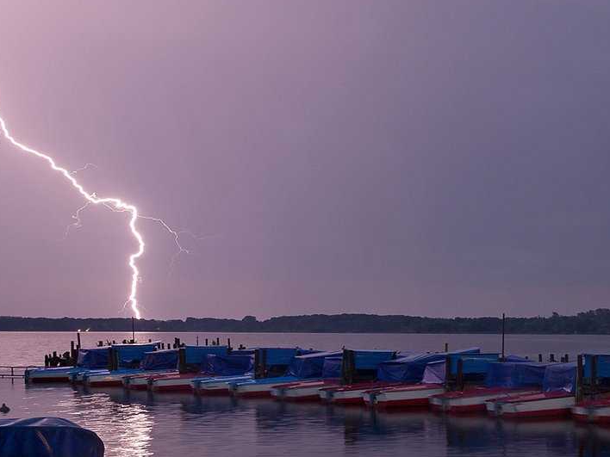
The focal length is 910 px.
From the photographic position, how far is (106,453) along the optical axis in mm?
35199

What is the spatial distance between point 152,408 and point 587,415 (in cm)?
2557

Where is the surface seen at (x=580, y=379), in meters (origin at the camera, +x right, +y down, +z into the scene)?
(14.19, 7.79, 47.41)

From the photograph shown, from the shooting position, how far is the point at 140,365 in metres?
78.6

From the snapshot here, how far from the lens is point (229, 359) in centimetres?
7092

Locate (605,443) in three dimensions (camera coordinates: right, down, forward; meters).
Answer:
(12.67, 9.11, 38.83)

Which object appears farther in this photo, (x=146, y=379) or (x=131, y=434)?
(x=146, y=379)

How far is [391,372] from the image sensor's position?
59.2m

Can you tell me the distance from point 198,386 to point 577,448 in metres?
33.6

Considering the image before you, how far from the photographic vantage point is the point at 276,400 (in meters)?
60.1

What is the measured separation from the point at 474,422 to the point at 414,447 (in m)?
9.55

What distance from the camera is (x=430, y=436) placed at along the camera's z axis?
41.9 metres

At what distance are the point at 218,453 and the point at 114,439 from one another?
6017 millimetres

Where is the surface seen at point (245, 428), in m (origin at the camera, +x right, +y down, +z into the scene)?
(-3.01, 10.05, 45.43)

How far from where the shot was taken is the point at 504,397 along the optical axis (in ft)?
160

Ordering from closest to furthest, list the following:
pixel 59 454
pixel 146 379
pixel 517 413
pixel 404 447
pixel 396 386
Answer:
pixel 59 454 < pixel 404 447 < pixel 517 413 < pixel 396 386 < pixel 146 379

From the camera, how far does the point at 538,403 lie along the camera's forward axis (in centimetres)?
4702

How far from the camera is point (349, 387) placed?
56582 mm

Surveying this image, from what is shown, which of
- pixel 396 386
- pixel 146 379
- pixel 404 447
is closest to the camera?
pixel 404 447

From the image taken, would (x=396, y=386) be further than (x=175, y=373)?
No

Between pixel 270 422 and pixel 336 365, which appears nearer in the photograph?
pixel 270 422

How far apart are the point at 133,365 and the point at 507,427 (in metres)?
42.2

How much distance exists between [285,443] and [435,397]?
14.6m
